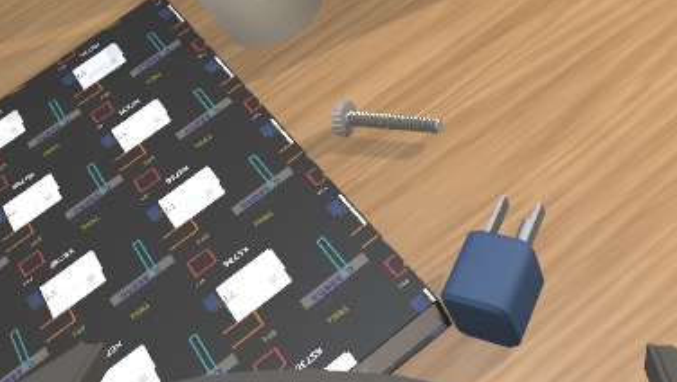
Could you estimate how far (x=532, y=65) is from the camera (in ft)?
1.075

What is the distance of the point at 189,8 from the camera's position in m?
0.431

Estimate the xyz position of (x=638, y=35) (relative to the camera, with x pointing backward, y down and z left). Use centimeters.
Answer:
(-31.7, -6.1, -11.7)

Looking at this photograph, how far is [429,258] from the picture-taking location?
292 millimetres

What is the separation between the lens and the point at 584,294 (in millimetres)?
262

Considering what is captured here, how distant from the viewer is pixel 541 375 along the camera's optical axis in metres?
0.252

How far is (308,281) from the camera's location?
0.281 metres

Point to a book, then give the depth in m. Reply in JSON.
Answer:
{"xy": [135, 233], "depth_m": 0.324}

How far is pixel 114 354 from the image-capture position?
0.293 m

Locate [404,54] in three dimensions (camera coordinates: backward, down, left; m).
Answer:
(-0.357, -0.058, -0.028)

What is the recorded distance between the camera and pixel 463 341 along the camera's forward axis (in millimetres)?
268

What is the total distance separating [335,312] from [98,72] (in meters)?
0.188

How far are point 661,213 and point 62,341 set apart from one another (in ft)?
0.700

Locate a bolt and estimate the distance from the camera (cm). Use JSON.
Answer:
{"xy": [353, 119], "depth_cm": 33.2}

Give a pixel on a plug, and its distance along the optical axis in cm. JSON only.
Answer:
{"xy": [496, 280], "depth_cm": 24.5}
